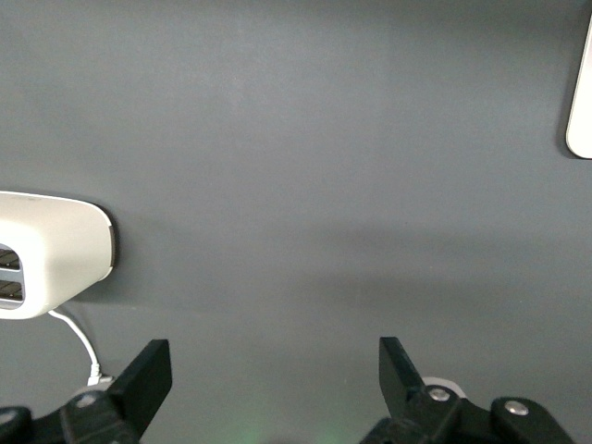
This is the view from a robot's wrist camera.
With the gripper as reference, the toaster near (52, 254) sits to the left.
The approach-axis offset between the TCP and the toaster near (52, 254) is 11.0in.
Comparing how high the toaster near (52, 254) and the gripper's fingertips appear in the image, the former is higher.
